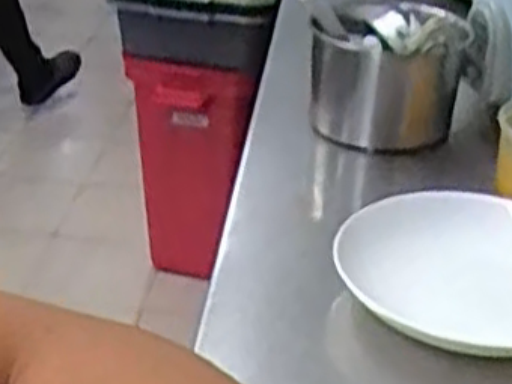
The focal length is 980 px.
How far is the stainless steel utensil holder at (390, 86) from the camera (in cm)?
121.7
